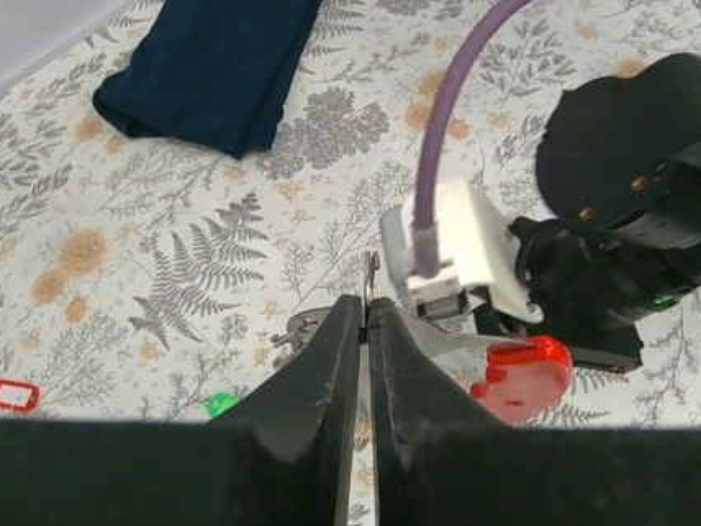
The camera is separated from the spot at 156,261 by 57 cm.
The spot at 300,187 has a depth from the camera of 58 cm.
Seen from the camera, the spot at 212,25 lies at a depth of 64 cm.
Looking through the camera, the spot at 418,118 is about 59 cm away.
